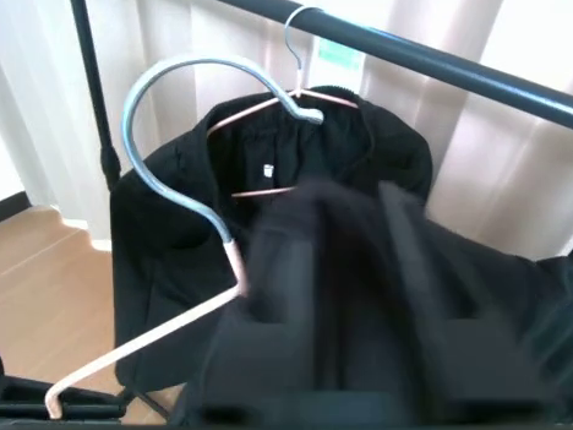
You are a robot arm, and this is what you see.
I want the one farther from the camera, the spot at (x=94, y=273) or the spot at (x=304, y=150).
Between the spot at (x=94, y=273) and the spot at (x=304, y=150), the greater distance from the camera belongs to the spot at (x=94, y=273).
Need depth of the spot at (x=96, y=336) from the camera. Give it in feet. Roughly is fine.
The distance between the lens and the spot at (x=96, y=336) is 4 ft.
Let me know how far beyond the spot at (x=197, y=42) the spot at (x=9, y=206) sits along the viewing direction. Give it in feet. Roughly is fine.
The front-to-back separation from the spot at (x=197, y=42) back to the spot at (x=9, y=206) is 3 ft.
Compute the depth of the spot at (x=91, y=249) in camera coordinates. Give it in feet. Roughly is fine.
From the viewpoint of this photo, the spot at (x=91, y=249) is 5 ft away.
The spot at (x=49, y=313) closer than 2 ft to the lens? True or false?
False
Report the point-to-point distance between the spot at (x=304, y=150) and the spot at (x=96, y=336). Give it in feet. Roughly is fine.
Going straight from the spot at (x=304, y=150) to the spot at (x=96, y=336) covers 4 ft.
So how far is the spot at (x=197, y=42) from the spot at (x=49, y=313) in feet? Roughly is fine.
Between the spot at (x=197, y=42) and the spot at (x=49, y=313), the distance is 3 ft.
